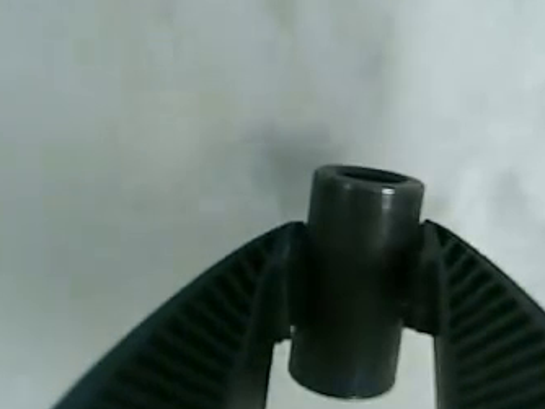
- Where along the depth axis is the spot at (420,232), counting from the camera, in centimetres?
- That's 12.6 centimetres.
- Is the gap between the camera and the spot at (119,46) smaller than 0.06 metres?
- no
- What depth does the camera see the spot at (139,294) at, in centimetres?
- Somewhere near 16.9 centimetres.
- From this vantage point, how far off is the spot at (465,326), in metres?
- 0.100 metres.
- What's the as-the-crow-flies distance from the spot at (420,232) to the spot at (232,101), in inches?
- About 1.8 inches, straight-line.
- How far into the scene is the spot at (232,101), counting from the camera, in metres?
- Depth: 0.143 metres.
